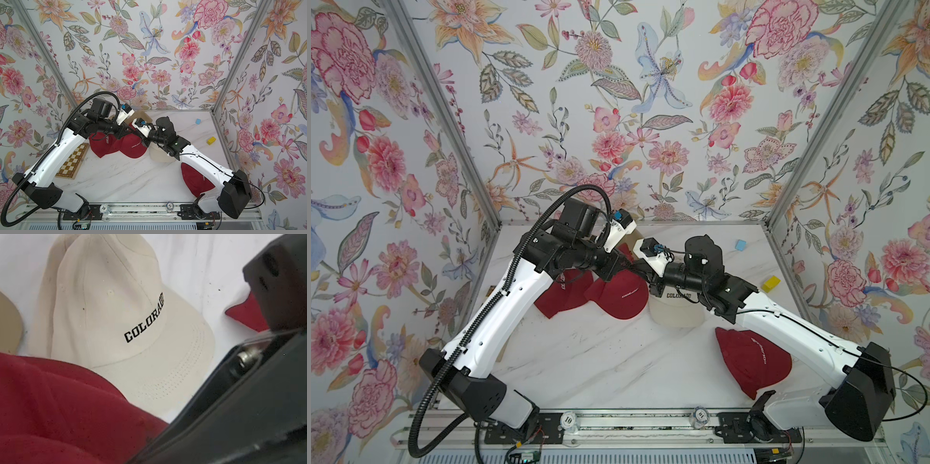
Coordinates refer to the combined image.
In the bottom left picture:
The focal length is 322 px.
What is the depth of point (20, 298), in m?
0.441
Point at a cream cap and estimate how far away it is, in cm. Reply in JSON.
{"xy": [116, 305], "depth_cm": 36.7}
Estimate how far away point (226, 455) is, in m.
0.093
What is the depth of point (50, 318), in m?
0.387
